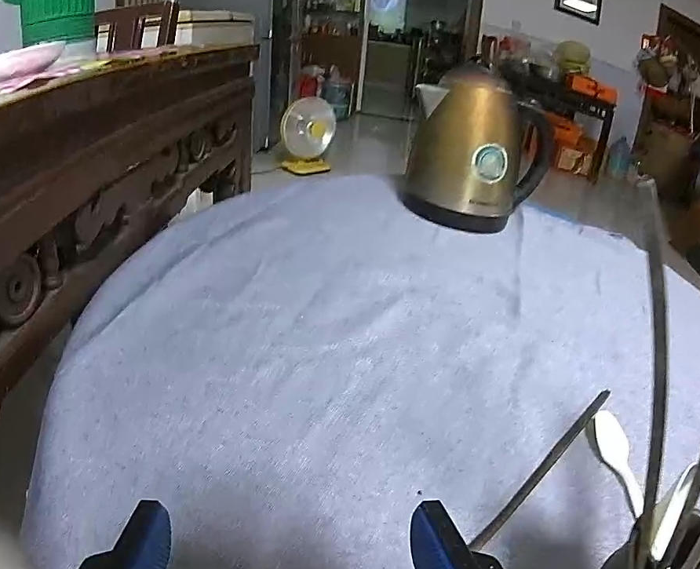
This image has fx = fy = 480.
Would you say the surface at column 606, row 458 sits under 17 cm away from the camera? no
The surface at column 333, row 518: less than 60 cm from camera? yes
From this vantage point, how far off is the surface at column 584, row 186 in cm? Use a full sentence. Looking through the camera, the surface at column 584, row 186 is about 362 cm away.
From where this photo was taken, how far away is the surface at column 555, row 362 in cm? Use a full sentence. Seen from the camera, the surface at column 555, row 362 lies at a depth of 41 cm.
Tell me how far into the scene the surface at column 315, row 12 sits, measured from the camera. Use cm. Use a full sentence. Seen from the camera, the surface at column 315, row 12 lies at a depth of 406 cm.
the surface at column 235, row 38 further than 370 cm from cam no
